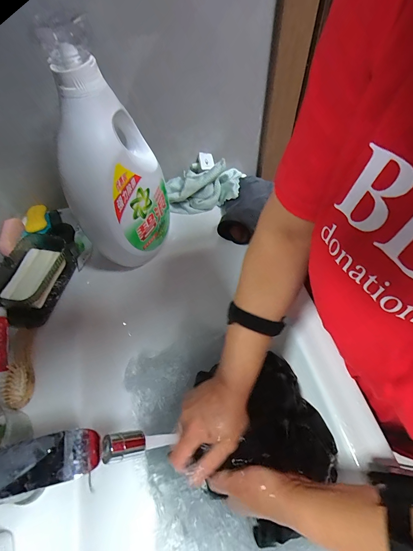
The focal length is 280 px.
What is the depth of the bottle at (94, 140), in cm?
43.0
